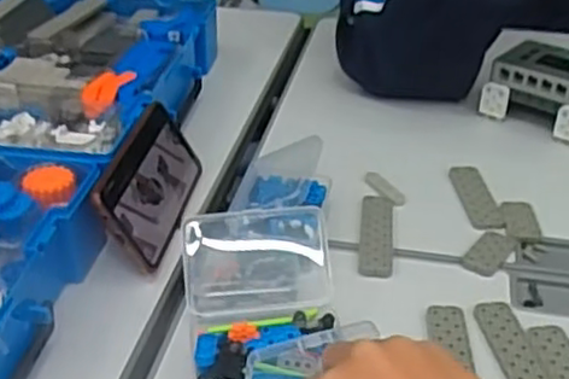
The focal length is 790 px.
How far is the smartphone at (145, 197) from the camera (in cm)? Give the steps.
Opposite edges: (158, 103), (146, 272)
Actual size across the view ≈ 13.3 cm
Size in the image = √((158 - 146)² + (272 - 103)²) = 169 px
Distance from the camera = focal length · actual size / size in the image = 790 · 13.3 / 169 = 62.2 cm
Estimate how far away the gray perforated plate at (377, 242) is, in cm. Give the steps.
Opposite edges: (375, 196), (375, 277)
Actual size across the view ≈ 6.3 cm
Size in the image = 277 - 196 = 81 px
Distance from the camera = focal length · actual size / size in the image = 790 · 6.3 / 81 = 61.4 cm
